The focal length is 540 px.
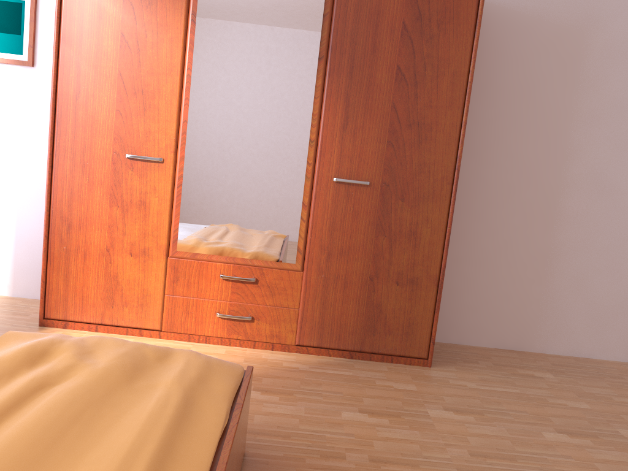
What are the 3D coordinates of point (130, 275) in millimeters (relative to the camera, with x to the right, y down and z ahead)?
(-920, 199, 2733)

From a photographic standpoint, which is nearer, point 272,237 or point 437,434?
point 437,434

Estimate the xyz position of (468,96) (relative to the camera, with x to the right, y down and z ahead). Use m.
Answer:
(0.75, -0.67, 2.64)

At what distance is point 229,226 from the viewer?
270 centimetres

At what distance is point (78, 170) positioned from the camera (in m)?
2.67

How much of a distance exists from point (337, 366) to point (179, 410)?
1.44 meters

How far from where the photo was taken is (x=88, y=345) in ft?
5.40

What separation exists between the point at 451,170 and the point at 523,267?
0.93 m

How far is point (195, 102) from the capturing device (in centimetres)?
263

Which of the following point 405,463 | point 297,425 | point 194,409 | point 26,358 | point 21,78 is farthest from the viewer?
point 21,78

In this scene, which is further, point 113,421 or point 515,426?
point 515,426

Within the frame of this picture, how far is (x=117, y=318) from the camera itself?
276 centimetres

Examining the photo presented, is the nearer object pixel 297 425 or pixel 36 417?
pixel 36 417

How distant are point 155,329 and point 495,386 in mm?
1715

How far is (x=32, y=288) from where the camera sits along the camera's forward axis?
3.20 metres

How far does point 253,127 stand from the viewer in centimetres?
265

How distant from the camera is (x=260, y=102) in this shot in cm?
263

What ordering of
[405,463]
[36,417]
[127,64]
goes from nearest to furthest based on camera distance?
[36,417] → [405,463] → [127,64]

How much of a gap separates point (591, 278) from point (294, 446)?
2.25 m

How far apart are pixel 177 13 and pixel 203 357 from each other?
1718 millimetres

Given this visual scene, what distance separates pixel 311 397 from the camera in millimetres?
2280

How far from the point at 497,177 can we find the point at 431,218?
70 centimetres

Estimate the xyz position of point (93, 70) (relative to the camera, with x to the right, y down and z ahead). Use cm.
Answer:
(-106, -79, 261)
